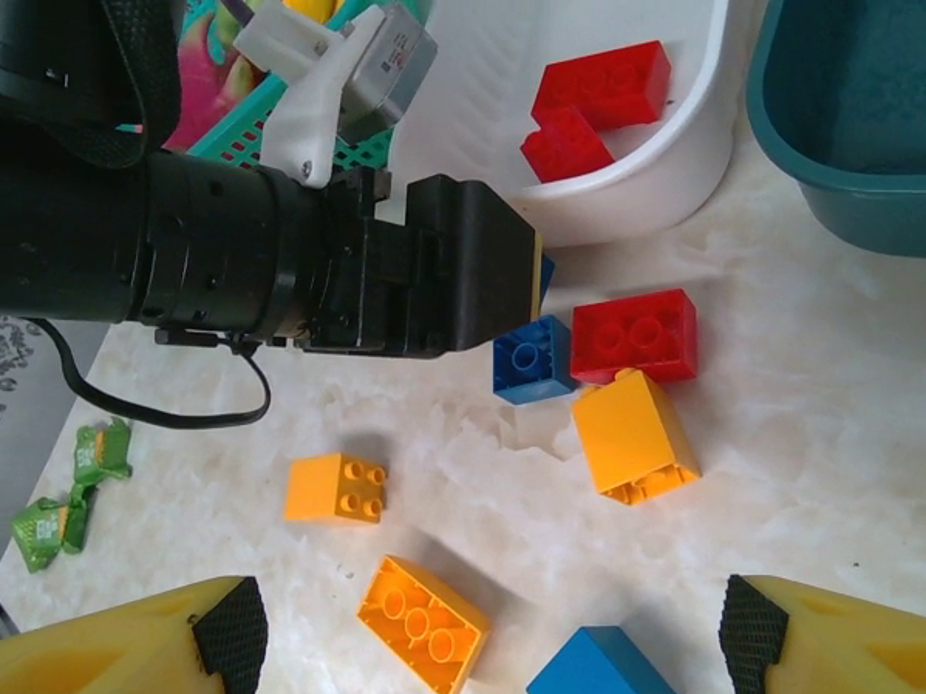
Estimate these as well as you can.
Q1. Pulling the red lego at x=648, y=333 toward the side edge of the photo it's closest to: left or right?
[A] right
[B] left
A1. [A] right

Q2. Viewing this photo on a small screen that starts at the top and scrolls down, which of the orange lego at x=427, y=625 or the red lego at x=648, y=333 comes into view last?
[A] the orange lego
[B] the red lego
A2. [A] the orange lego

Q3. Which way should I push the blue lego at x=600, y=691 to get it farther from the orange lego at x=427, y=625: left or right, from the camera's view?
[A] left
[B] right
A3. [B] right

Q4. Suppose someone rolled the orange lego at x=427, y=625 directly at the blue lego at x=600, y=691. Would it head toward the left or right of the photo?
[A] right
[B] left
A4. [A] right

